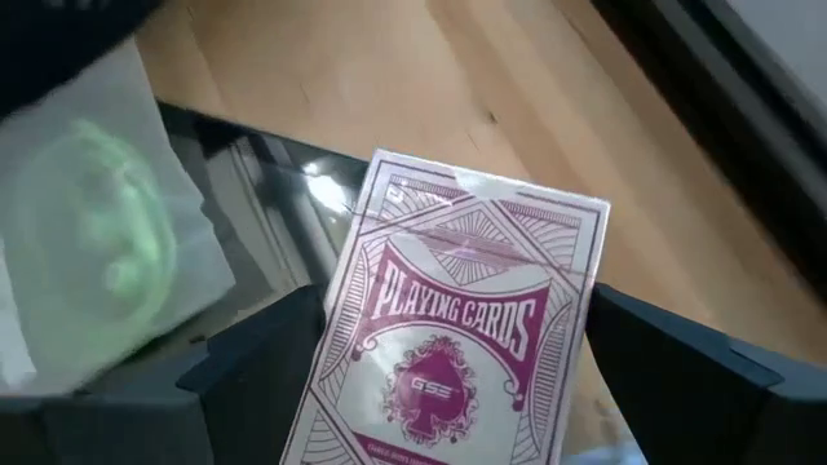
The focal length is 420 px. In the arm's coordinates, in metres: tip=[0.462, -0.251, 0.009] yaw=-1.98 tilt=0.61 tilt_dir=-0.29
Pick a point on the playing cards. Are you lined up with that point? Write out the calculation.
Playing cards: at (451, 317)
Where the gripper would land if it went straight down: (454, 305)
Error right in the image ≈ -0.001 m
Error up in the image ≈ -0.004 m
Image right, in the arm's axes = (cos(yaw), sin(yaw)) = (cos(-1.98), sin(-1.98)) = (-0.398, -0.917)
Image up, in the arm's axes = (-sin(yaw), cos(yaw)) = (0.917, -0.398)
Move = error right * image right + error up * image up = -0.001 * (-0.398, -0.917) + (-0.004) * (0.917, -0.398) = (-0.003, 0.003) m
Target = tip + move = (0.462, -0.251) + (-0.003, 0.003) = (0.459, -0.248) m
Distance to move = sqrt((-0.003)^2 + 0.003^2) = 0.004 m
Lined up (within 0.02 m)? 0.004 < 0.02, so yes
